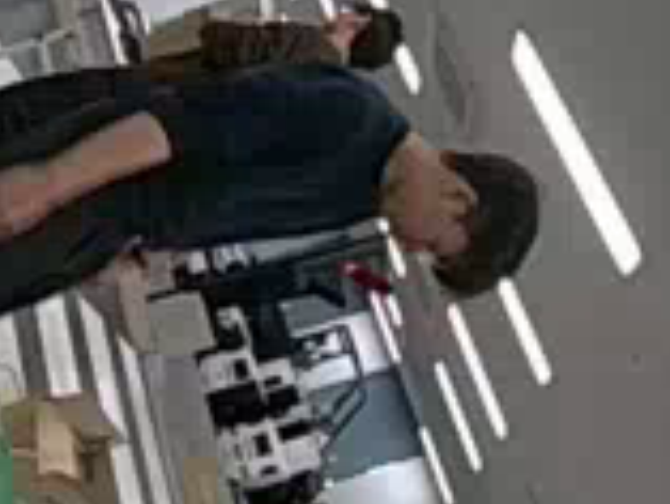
Operator: Depth reading at the surface at (659,134)? Give it in metres. Tell me briefly.
Robot: Depth: 3.86 metres.
Operator: Could you estimate how far the surface at (556,403) is from the camera? Give it in metres. Tell me briefly.
Robot: The depth is 6.84 metres.
Operator: I'm checking: the surface at (616,258) further than 2 metres from the camera?
Robot: yes
